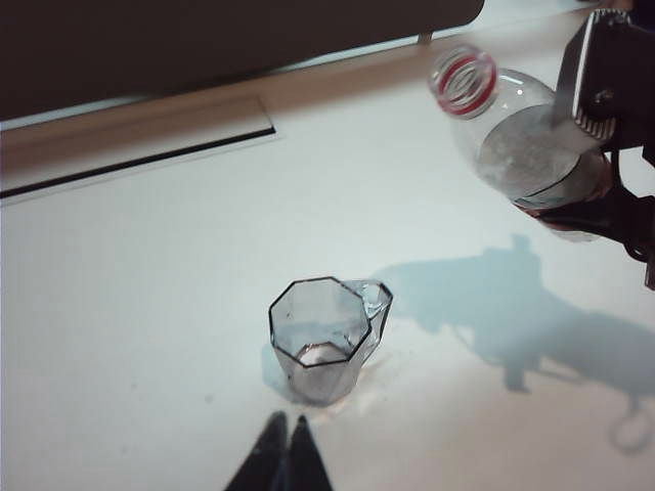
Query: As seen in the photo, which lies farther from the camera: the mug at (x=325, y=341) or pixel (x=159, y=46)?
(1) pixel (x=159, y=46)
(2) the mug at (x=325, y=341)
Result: 1
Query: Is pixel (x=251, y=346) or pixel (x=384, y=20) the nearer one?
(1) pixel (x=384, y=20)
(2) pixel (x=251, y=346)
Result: 2
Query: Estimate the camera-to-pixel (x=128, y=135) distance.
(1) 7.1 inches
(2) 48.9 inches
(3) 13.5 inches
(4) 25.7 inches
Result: 4
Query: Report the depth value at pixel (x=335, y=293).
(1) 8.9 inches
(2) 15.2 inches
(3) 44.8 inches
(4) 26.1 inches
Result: 2
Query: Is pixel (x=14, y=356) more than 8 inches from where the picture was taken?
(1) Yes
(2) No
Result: 1
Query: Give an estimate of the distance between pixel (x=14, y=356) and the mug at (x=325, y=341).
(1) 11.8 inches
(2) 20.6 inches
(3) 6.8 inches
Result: 1
